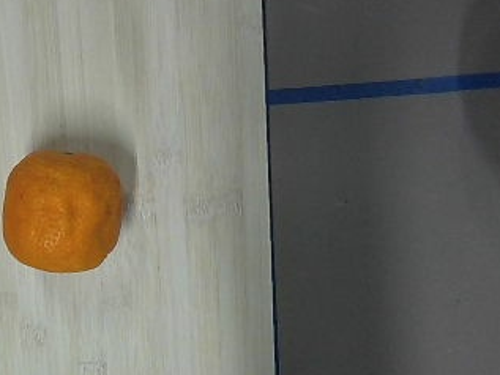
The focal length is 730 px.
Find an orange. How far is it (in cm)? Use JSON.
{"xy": [62, 213], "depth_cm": 41.0}
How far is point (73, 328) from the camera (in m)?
0.49
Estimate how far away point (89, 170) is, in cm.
42.7
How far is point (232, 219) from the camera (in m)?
0.48
